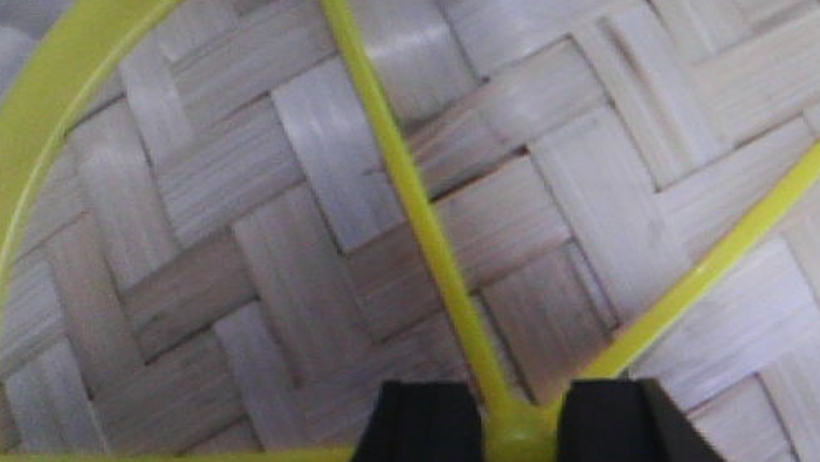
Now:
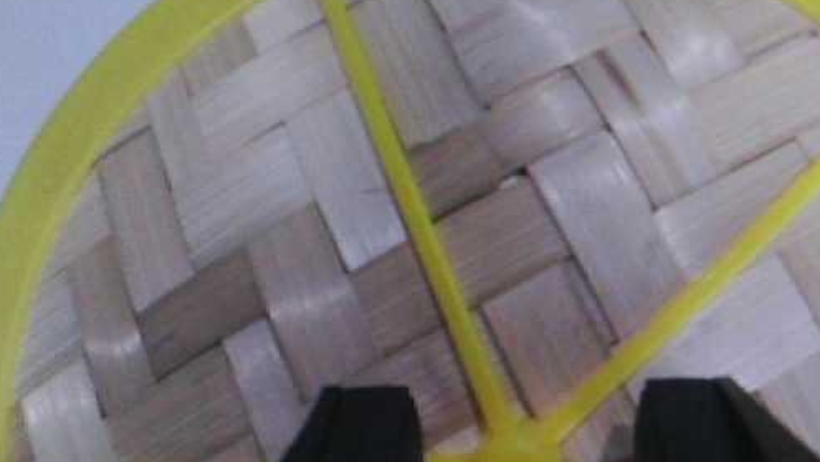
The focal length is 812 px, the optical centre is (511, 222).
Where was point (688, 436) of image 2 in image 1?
on the gripper
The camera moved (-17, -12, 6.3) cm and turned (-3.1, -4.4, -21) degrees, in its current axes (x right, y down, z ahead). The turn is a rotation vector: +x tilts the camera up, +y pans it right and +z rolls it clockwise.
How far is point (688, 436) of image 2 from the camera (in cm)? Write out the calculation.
In image 1: it moves with the camera, so can't triangulate
Depth by eye ~ 9.7 cm
